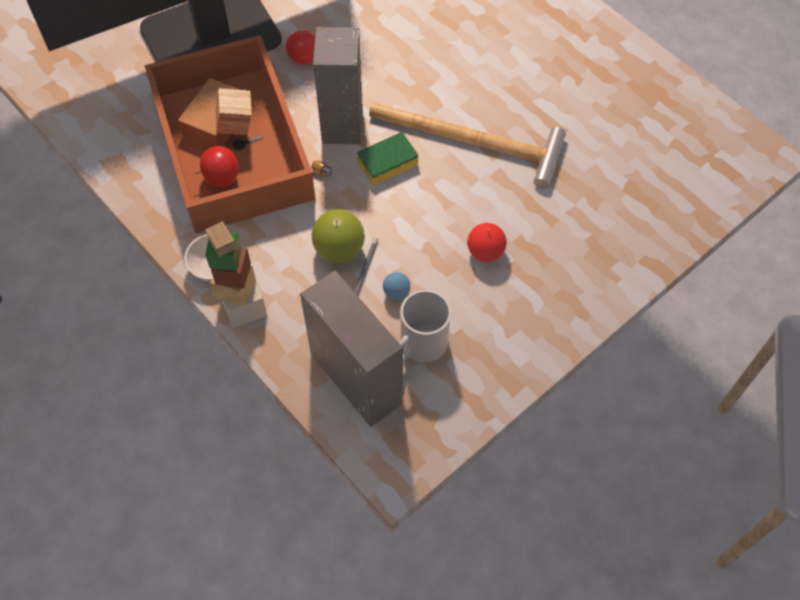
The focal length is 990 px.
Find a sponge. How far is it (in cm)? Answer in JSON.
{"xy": [387, 158], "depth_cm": 160.6}
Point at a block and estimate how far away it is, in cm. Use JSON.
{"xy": [233, 111], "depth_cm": 157.3}
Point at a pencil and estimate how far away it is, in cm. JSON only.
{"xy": [366, 265], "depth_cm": 153.5}
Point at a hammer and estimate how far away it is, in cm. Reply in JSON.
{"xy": [482, 139], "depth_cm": 163.2}
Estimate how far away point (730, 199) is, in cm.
160.5
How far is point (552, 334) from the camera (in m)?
1.49
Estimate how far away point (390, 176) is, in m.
1.62
